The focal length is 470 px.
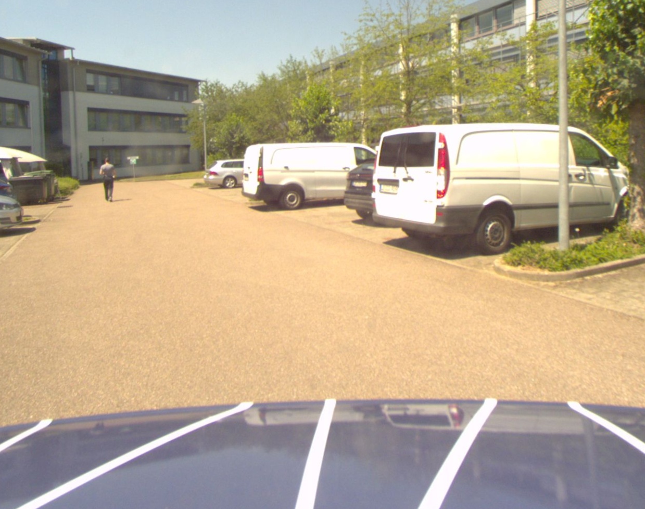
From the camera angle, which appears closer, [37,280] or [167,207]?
[37,280]

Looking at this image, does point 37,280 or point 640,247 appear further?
point 37,280

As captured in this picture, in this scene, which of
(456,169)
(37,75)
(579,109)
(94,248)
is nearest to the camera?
(456,169)

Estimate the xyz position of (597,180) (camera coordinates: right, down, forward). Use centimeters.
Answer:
(444, -120, 747)

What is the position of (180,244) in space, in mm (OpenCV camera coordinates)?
(-2779, -254, 9463)

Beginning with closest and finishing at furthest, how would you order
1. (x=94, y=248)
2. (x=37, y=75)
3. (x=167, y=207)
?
(x=94, y=248), (x=167, y=207), (x=37, y=75)

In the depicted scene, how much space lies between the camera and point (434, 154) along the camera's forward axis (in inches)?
245

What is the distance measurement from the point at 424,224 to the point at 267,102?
28.4 metres

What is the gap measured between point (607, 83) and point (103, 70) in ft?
138

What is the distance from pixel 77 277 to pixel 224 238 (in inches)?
124

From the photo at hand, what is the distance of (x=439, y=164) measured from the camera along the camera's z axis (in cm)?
616

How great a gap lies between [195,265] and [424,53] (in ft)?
55.7

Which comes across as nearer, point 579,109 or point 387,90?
point 579,109

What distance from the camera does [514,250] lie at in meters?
7.61

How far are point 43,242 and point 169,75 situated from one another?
3907 cm

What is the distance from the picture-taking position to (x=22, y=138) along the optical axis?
33.5 metres

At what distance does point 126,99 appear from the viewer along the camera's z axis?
41.2 m

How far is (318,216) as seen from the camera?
12.7 meters

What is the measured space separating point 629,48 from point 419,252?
4.11 meters

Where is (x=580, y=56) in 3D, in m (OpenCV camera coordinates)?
(3.45, -2.62, 5.87)

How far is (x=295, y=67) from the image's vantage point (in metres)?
33.9

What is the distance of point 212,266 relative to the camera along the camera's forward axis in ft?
24.5

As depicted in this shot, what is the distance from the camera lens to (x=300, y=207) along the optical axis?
14173 millimetres
